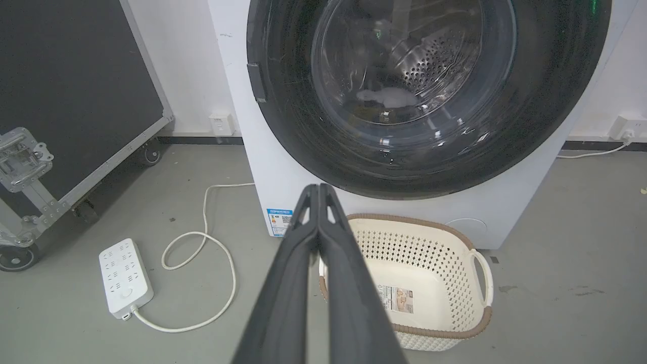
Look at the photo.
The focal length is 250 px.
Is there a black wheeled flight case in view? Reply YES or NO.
YES.
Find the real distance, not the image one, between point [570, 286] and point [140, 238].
Roughly 121.4 cm in a straight line.
